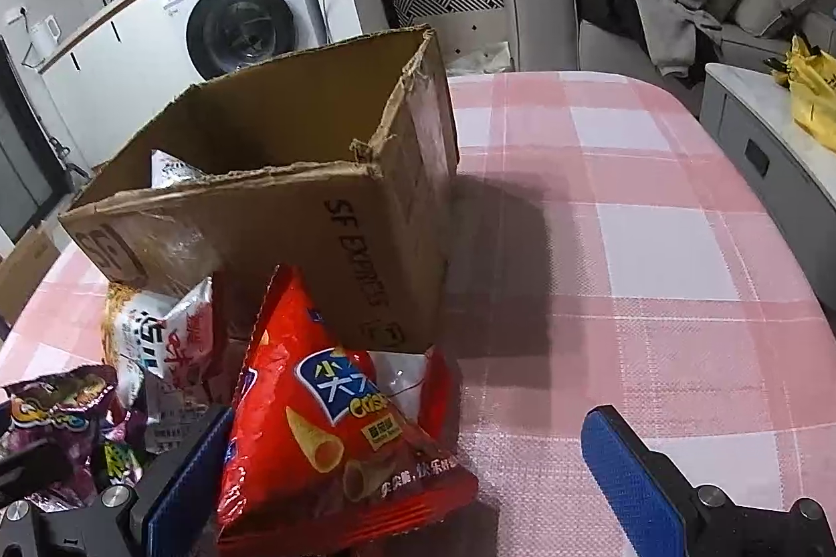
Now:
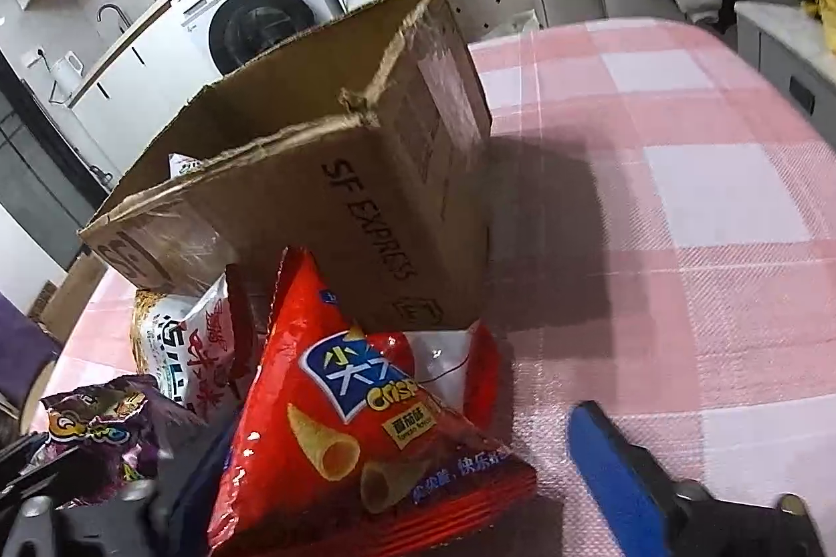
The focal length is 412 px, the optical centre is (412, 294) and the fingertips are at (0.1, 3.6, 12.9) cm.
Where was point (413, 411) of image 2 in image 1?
[384, 420]
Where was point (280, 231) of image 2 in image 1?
[270, 249]
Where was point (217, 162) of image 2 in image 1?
[223, 180]
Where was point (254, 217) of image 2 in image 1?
[247, 233]
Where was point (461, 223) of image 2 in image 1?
[428, 257]
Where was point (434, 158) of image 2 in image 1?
[416, 202]
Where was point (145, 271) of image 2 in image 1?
[121, 263]
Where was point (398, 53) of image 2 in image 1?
[398, 104]
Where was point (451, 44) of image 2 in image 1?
[437, 90]
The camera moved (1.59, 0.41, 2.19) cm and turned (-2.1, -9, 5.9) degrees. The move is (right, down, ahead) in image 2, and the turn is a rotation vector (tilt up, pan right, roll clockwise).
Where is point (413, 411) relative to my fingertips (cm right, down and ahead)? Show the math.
Match in image 1: (384, 420)
Lens distortion: small
Without the rotation = (384, 420) rotated by (2.1, 9, -5.9) degrees = (461, 403)
Disparity in x = 461 − 413 = 48 px
Pixels from centre = 461 − 412 = 49 px
Depth = (focal length × move right − pixels from centre × move ahead) ÷ disparity = (412 × 1.59 − 49 × 2.19) ÷ 48 = (655.08 − 107.31) ÷ 48 = 547.77 ÷ 48 = 11.4 cm
Right of the camera = (x − centre x) × depth ÷ focal length = (413 − 412) × 11.4 ÷ 412 = 0.0 cm
Down from the camera = (y − centre y) × depth ÷ focal length = (411 − 294) × 11.4 ÷ 412 = 3.2 cm
From the fingertips = (right, down, depth) − fingertips = (0.0, 3.2, 11.4) − (0.1, 3.6, 12.9) = (-0.1, -0.4, -1.5) cm
Between the fingers? yes
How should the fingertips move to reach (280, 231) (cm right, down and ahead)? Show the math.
Match in image 1: (270, 249)
Lens distortion: small
Without the rotation = (270, 249) rotated by (2.1, 9, -5.9) degrees = (334, 247)
Disparity in x = 334 − 280 = 54 px
Pixels from centre = 334 − 412 = -78 px
Depth = (focal length × move right − pixels from centre × move ahead) ÷ disparity = (412 × 1.59 − (-78) × 2.19) ÷ 54 = (655.08 − (-170.82)) ÷ 54 = 825.9 ÷ 54 = 15.3 cm
Right of the camera ≈ -5.1 cm
Down from the camera ≈ -2.4 cm
From the fingertips = (right, down, depth) − fingertips = (-5.1, -2.4, 15.3) − (0.1, 3.6, 12.9) = (-5.2, -6.0, 2.4) cm
Between the fingers? no
